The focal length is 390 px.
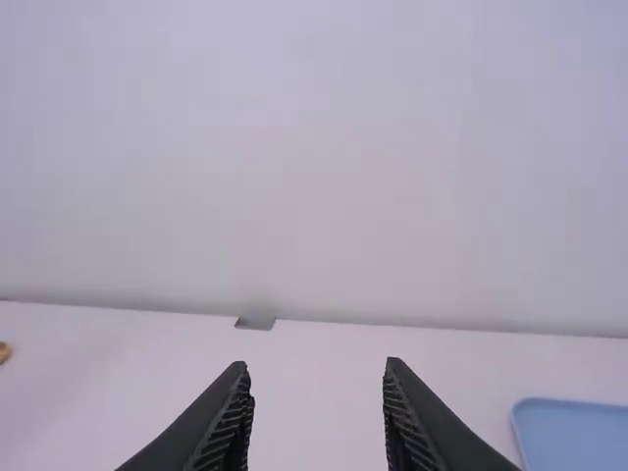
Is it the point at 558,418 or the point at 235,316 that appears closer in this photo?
the point at 558,418

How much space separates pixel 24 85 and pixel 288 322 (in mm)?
541

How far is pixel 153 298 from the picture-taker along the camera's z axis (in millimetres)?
709

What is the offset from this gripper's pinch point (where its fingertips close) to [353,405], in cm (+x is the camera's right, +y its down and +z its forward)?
(4.6, 16.7, 37.2)

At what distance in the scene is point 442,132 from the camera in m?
0.485

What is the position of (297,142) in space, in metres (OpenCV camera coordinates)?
(-0.024, -0.133, 0.528)

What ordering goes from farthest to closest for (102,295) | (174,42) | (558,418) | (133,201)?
1. (102,295)
2. (133,201)
3. (174,42)
4. (558,418)

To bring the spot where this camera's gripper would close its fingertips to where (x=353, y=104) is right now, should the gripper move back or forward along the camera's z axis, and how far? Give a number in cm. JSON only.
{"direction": "forward", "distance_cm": 39.5}

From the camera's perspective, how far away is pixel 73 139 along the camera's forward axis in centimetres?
59.6

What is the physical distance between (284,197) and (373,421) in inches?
12.65

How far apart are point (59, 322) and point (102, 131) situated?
0.348 m

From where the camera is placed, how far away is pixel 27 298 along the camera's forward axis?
0.782 m

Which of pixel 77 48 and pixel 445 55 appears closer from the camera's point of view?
pixel 445 55

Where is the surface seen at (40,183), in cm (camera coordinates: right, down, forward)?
(-46.8, -9.7, 65.0)

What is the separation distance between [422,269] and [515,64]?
29.0cm

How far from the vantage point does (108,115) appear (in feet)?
1.854

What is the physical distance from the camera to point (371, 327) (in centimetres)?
60.7

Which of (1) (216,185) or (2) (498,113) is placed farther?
(1) (216,185)

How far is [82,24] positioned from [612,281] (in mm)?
802

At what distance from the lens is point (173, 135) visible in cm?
55.9

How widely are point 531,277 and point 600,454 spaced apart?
0.230 meters

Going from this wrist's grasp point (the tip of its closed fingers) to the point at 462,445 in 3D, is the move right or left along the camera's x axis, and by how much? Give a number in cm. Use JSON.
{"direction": "right", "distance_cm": 2.1}

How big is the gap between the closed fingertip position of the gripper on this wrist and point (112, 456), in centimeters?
44.9

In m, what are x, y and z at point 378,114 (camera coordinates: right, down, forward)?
(0.080, -0.160, 0.489)

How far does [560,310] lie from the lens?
0.558m

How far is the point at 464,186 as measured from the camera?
1.675 feet

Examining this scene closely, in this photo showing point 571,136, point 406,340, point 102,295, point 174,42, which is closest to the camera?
point 571,136
